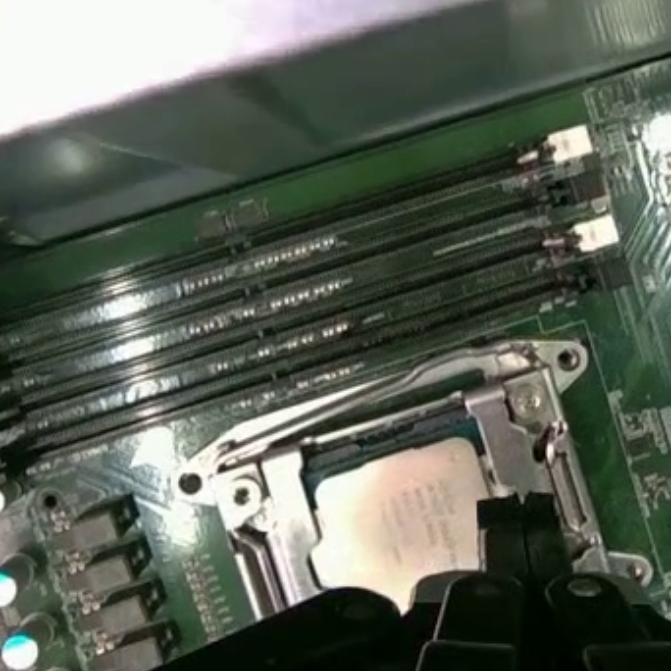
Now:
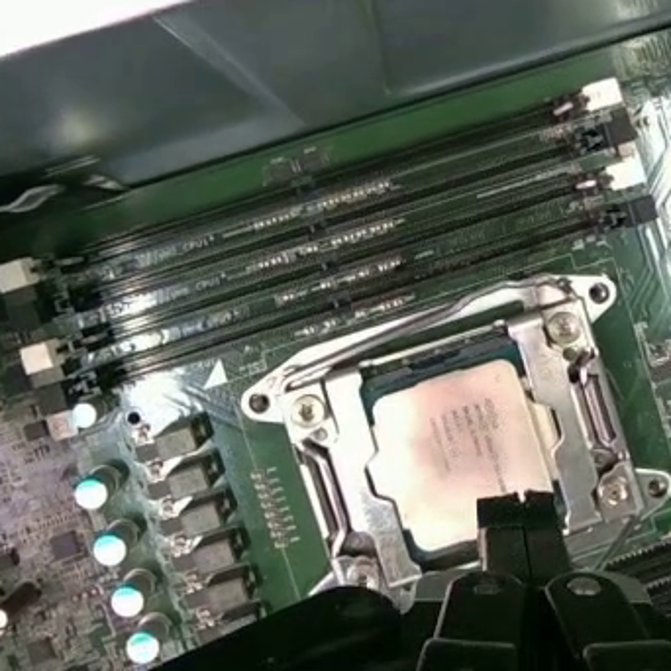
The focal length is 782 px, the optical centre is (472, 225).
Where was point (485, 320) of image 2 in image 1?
[441, 392]
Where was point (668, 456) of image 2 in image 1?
[645, 538]
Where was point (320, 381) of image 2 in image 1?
[257, 461]
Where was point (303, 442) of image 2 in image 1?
[238, 529]
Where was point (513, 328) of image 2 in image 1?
[471, 401]
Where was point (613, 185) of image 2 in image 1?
[582, 245]
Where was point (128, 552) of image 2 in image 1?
[42, 651]
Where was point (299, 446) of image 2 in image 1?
[233, 533]
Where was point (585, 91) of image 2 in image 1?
[551, 139]
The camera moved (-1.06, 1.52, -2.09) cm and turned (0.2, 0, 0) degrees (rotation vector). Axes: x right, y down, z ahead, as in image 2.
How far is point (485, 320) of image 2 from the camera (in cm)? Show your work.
Same point in image 1: (441, 392)
Lens distortion: small
Without the rotation = (441, 392) rotated by (-0.2, 0, 0) degrees = (441, 395)
Parallax in y = 395 - 320 = 75 px
Pixels from centre = 395 - 225 = 170 px
Depth = (focal length * move down - pixels from centre * move ahead) / parallax = (782 * 1.52 - 170 * (-2.09)) / 75 = (1188.64 - (-355.3)) / 75 = 1543.94 / 75 = 20.6 cm
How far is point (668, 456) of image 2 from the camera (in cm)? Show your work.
Same point in image 1: (645, 538)
Lens distortion: small
Without the rotation = (645, 538) rotated by (-0.2, 0, 0) degrees = (645, 541)
Parallax in y = 541 - 456 = 85 px
Pixels from centre = 541 - 225 = 316 px
Depth = (focal length * move down - pixels from centre * move ahead) / parallax = (782 * 1.52 - 316 * (-2.09)) / 85 = (1188.64 - (-660.44)) / 85 = 1849.08 / 85 = 21.8 cm
